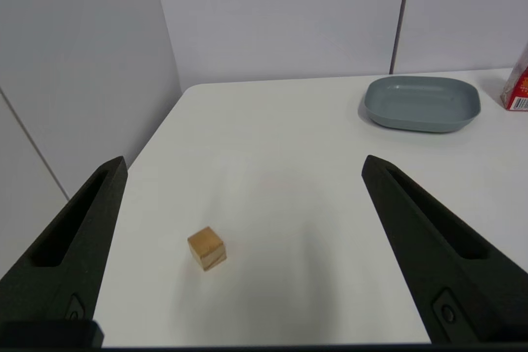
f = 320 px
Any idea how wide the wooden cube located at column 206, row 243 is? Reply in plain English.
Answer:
The estimated width of the wooden cube located at column 206, row 243 is 0.029 meters.
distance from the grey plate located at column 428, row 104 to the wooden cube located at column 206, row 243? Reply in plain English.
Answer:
The estimated distance from the wooden cube located at column 206, row 243 to the grey plate located at column 428, row 104 is 0.381 meters.
